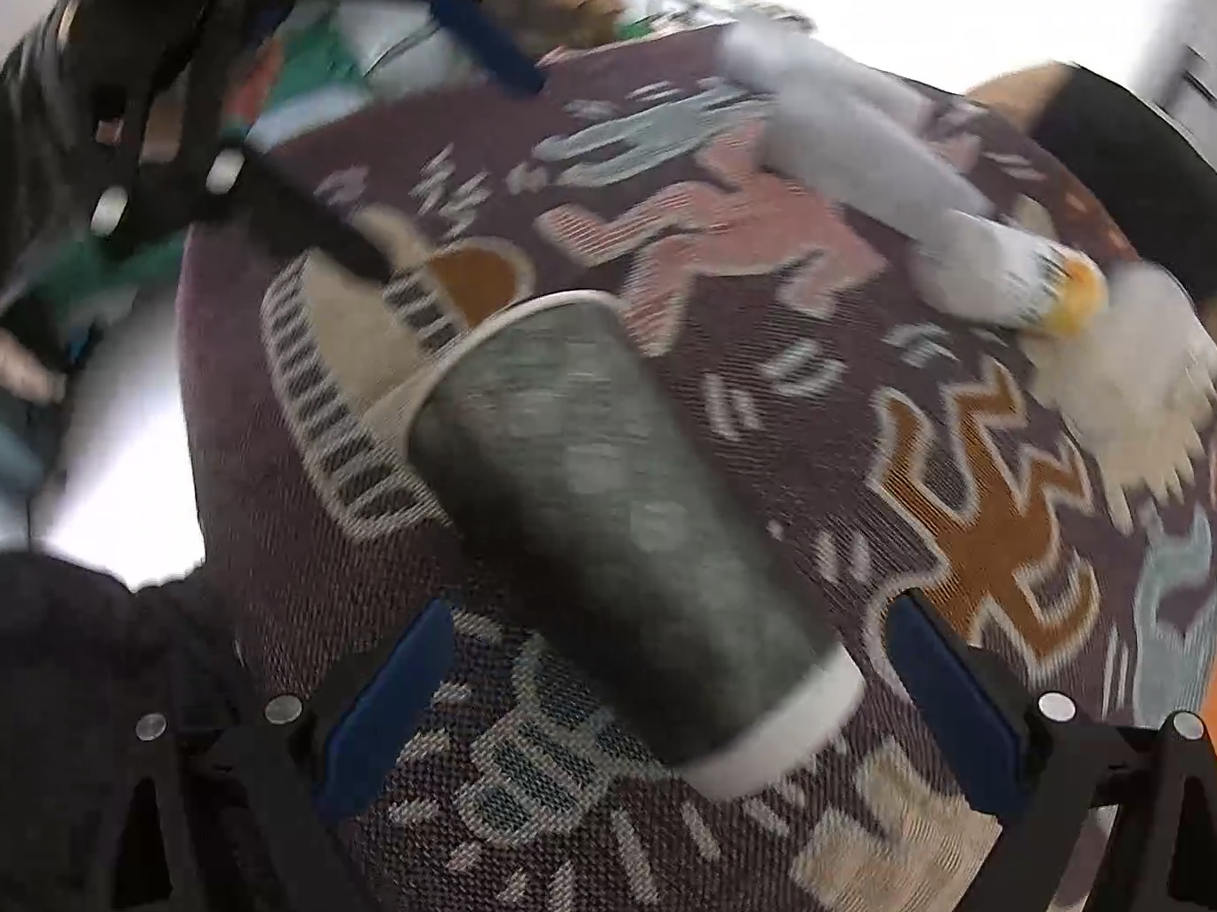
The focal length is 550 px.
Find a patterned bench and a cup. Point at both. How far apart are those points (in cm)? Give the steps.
Patterned bench: pixel (1006, 470), depth: about 24.2 cm
Cup: pixel (632, 532), depth: about 12.5 cm
Gap in the image plane: about 18.2 cm
Depth gap = 24.2 - 12.5 = 11.7 cm
Distance = sqrt(gap in the image plane^2 + depth gap^2) = sqrt(18.2^2 + 11.7^2) = 21.6 cm
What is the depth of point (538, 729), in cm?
15.9
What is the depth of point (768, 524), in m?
0.209
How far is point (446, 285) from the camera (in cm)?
24.8
